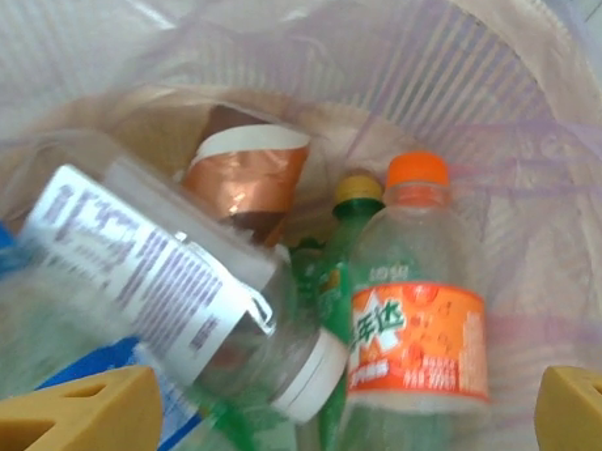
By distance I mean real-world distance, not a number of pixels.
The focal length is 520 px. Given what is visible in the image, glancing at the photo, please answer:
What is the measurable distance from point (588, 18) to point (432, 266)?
0.219m

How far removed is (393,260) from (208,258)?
7.6 centimetres

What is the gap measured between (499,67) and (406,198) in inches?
2.83

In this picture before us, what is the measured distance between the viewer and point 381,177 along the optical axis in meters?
0.302

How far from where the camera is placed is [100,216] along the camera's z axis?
21.1 cm

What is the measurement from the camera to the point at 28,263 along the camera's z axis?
0.673ft

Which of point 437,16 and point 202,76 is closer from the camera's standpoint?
point 437,16

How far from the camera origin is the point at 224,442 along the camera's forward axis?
191 millimetres

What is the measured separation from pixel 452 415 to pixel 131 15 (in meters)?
0.207

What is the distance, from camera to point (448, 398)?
18.5 cm

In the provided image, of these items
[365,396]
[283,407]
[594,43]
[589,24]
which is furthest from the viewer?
[589,24]

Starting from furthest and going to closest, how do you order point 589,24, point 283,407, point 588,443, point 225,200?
point 589,24 → point 225,200 → point 283,407 → point 588,443

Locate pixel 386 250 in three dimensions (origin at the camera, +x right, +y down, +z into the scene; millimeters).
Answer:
(37, 11, 221)

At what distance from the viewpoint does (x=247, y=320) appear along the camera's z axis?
0.214m

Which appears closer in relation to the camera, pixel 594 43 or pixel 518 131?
pixel 594 43

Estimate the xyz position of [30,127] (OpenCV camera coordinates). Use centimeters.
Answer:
(-12.3, -4.5, 24.4)

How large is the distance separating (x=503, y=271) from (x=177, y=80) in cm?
18.1

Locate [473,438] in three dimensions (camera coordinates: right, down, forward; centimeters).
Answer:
(6.5, 8.1, 19.3)

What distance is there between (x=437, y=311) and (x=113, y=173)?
142 millimetres

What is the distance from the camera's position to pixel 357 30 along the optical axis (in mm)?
221

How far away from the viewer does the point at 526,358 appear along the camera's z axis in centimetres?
18.6

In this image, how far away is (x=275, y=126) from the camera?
0.815 ft

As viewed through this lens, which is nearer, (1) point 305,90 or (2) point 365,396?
(2) point 365,396
